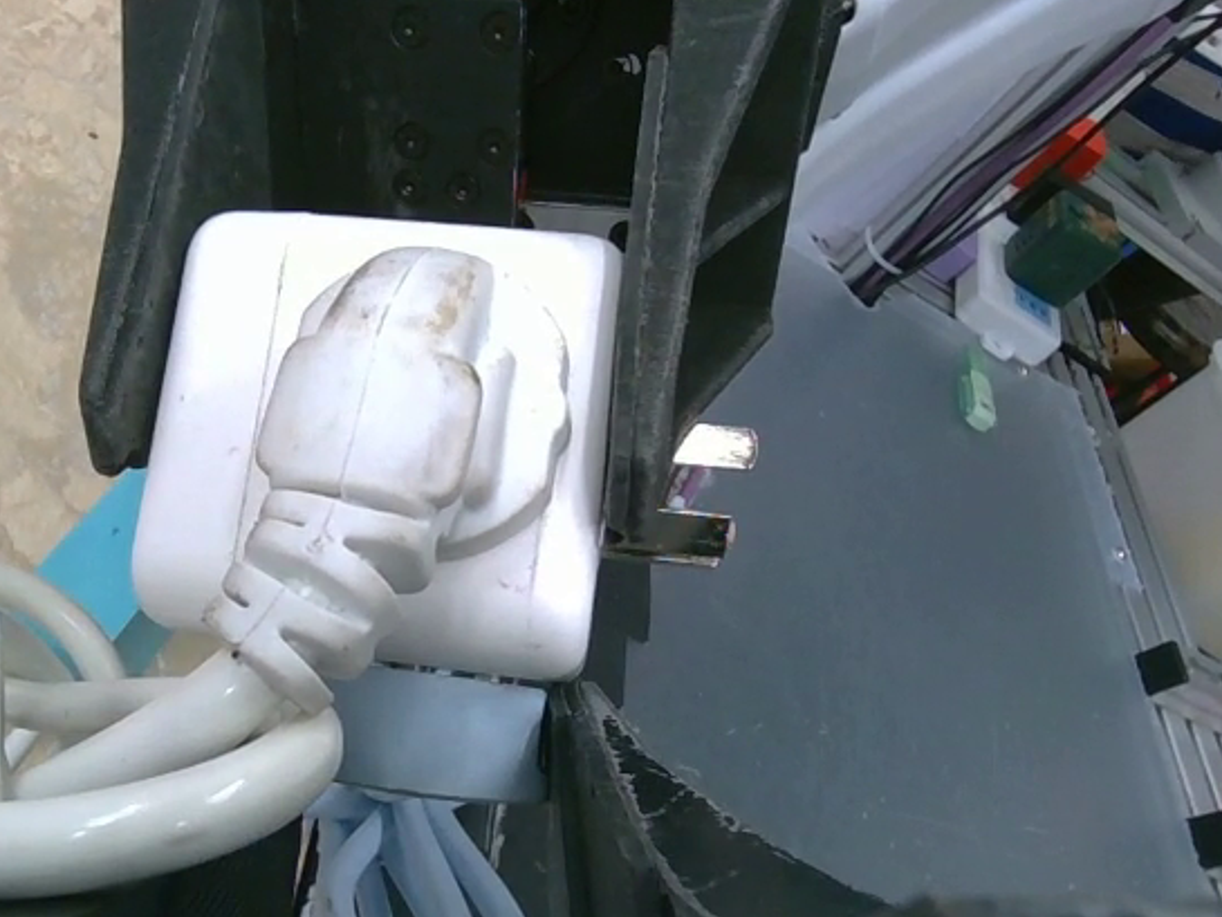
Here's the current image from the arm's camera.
- If the white plug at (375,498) had to be moved to sit on the centre marker, should it go left or right?
- Right
- Suppose a half-photo thumbnail must include the white plug. Which half, left or right, should it show?
- Left
